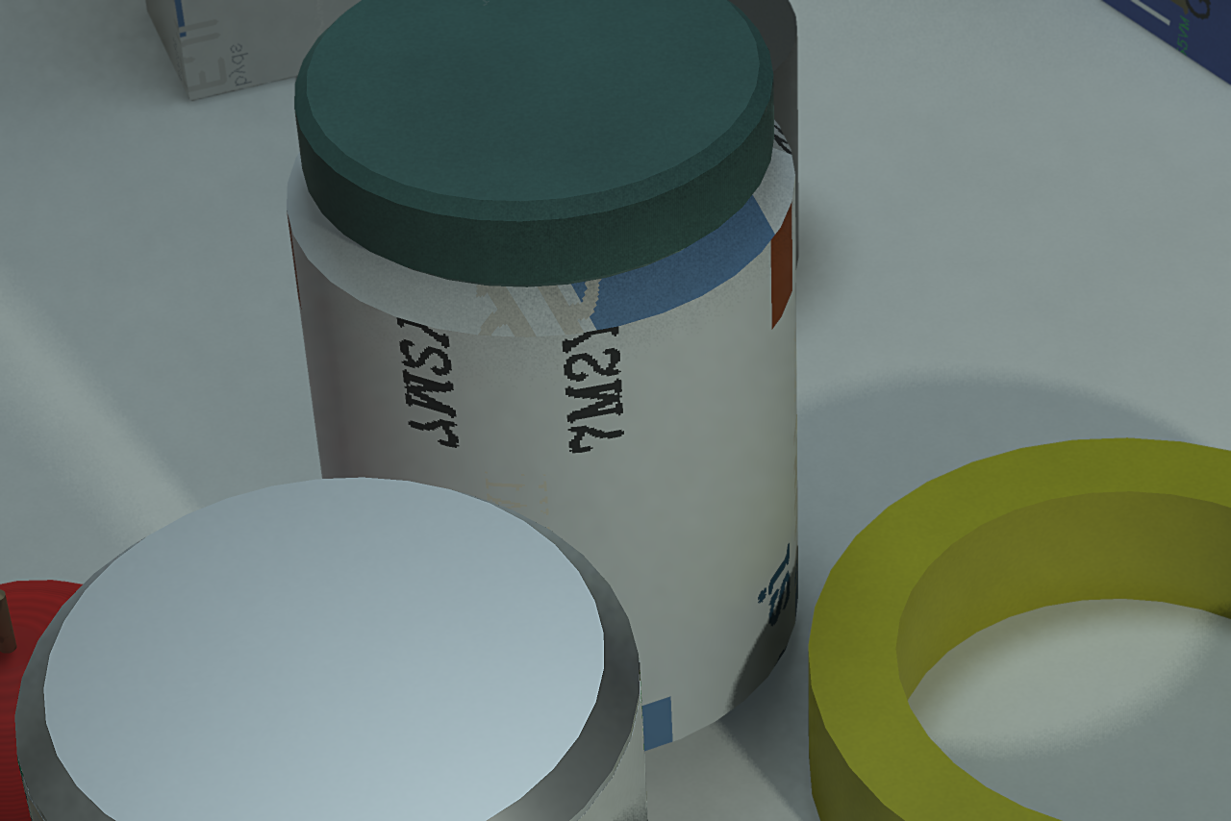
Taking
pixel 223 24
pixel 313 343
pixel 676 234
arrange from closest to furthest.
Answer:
pixel 676 234 → pixel 313 343 → pixel 223 24

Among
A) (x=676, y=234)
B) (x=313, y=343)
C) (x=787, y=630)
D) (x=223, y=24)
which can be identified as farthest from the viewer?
(x=223, y=24)

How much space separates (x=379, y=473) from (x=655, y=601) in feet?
0.153

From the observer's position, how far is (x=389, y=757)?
0.365m

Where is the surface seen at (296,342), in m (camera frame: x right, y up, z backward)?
(-0.060, 0.013, -0.603)

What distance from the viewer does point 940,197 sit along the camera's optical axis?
0.630 meters

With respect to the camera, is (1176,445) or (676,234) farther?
(1176,445)

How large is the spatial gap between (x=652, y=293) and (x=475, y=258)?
1.03 inches

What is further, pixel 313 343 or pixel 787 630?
pixel 787 630

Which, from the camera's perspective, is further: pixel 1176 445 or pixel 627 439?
pixel 1176 445

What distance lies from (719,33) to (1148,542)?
0.395ft

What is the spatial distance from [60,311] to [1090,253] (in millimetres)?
197

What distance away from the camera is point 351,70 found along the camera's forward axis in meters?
0.471

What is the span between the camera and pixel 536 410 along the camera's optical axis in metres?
0.462

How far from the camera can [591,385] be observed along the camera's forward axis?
46.0cm

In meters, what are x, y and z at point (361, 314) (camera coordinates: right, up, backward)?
(-0.037, 0.014, -0.463)

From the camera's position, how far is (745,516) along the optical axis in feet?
1.617

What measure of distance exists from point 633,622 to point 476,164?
0.081 meters

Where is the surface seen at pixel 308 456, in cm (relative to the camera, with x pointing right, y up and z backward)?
(-5.5, -0.8, -57.7)

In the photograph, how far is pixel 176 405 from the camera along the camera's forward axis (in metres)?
0.590

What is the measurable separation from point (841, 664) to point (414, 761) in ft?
0.472

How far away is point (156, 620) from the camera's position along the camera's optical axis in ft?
1.262

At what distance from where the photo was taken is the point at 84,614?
386 mm
